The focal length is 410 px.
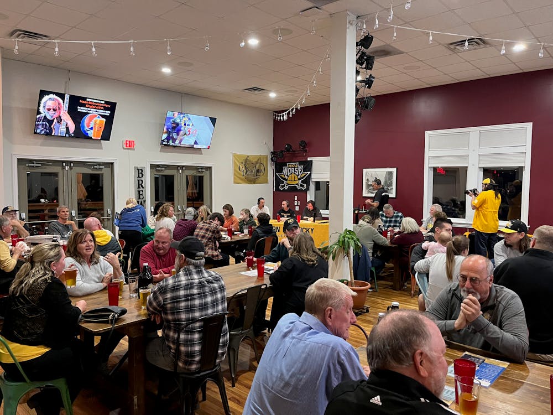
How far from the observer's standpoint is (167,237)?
4.13 metres

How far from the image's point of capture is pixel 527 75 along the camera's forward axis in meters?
7.70

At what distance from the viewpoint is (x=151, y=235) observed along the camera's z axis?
7.35 meters

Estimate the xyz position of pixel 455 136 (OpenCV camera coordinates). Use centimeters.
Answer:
(379, -150, 861)

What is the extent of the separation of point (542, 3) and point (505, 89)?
3441 mm

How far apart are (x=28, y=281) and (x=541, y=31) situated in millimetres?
6710

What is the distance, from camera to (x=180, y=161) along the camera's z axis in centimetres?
973

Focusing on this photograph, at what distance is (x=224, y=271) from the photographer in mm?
4332

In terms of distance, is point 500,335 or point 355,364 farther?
point 500,335

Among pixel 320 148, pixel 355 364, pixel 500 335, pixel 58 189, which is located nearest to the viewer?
pixel 355 364

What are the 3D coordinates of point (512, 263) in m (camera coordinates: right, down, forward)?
(1.71, 0.40, 2.96)

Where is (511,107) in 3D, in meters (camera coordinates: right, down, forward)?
(4.55, -1.94, 7.88)

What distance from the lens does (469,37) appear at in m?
5.88

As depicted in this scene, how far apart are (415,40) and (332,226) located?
3075 mm

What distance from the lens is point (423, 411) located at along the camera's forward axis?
3.80ft

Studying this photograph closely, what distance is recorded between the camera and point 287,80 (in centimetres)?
845

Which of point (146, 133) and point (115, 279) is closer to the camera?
point (115, 279)

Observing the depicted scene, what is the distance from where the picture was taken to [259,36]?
5.95 metres

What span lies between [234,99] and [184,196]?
108 inches

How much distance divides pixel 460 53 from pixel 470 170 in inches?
108

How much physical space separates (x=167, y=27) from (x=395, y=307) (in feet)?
16.4

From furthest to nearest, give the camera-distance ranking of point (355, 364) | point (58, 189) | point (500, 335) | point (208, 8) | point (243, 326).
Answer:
point (58, 189)
point (208, 8)
point (243, 326)
point (500, 335)
point (355, 364)
